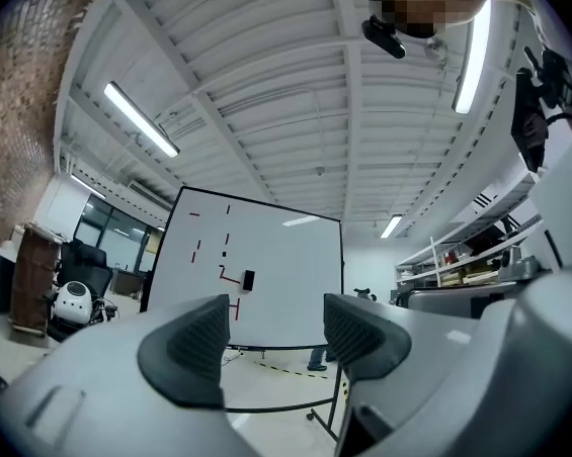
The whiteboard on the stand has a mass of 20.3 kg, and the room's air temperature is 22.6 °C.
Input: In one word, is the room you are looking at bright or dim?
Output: Bright
Input: what is distance between the board located at column 279, row 270 and the spot at pixel column 296, row 177
Output: 204 cm
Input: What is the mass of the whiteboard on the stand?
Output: The whiteboard on the stand has a mass of 20.3 kg.
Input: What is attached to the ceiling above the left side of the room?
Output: A long, lit light fixture
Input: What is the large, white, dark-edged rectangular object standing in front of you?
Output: A whiteboard
